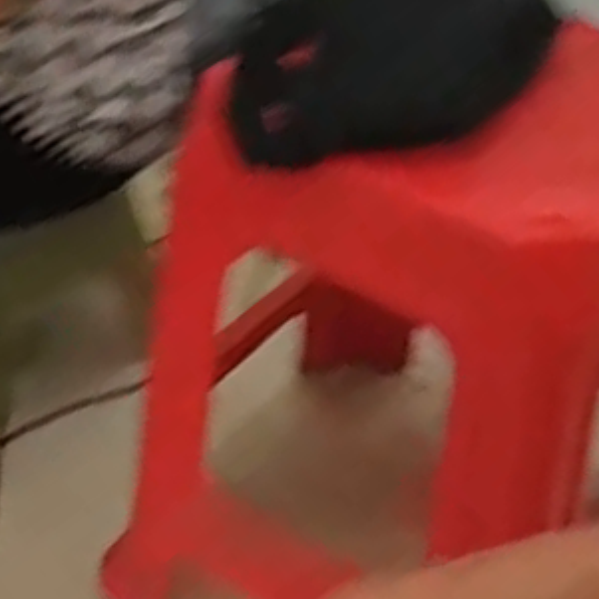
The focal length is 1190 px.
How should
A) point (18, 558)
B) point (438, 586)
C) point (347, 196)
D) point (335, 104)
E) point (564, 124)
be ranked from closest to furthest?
point (438, 586) < point (347, 196) < point (335, 104) < point (564, 124) < point (18, 558)

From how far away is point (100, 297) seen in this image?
119.6 cm

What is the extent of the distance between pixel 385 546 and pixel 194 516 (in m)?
0.397

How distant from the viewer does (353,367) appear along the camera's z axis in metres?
1.190

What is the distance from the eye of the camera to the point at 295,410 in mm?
1241

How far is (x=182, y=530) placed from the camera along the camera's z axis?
934 mm

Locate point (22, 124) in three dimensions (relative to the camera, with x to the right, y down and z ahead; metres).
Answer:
(-0.218, -0.138, 0.957)

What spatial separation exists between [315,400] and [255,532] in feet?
1.081

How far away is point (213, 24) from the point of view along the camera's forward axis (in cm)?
119.1

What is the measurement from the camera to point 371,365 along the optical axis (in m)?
1.180

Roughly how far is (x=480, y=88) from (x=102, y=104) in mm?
327

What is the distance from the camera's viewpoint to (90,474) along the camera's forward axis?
1059 millimetres

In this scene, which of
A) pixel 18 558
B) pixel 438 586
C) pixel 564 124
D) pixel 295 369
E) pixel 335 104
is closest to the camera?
pixel 438 586

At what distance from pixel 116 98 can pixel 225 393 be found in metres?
0.380

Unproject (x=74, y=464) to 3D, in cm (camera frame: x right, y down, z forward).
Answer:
(-19.4, 14.3, 105.7)

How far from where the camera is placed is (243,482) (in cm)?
128.6

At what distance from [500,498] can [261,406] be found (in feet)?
1.640

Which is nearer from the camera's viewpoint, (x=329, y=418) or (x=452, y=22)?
(x=452, y=22)

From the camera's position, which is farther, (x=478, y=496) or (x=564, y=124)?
(x=564, y=124)

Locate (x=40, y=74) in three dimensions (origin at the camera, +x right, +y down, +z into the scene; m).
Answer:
(-0.203, -0.177, 0.954)

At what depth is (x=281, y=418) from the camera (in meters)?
1.250

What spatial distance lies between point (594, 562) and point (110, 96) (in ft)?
2.338
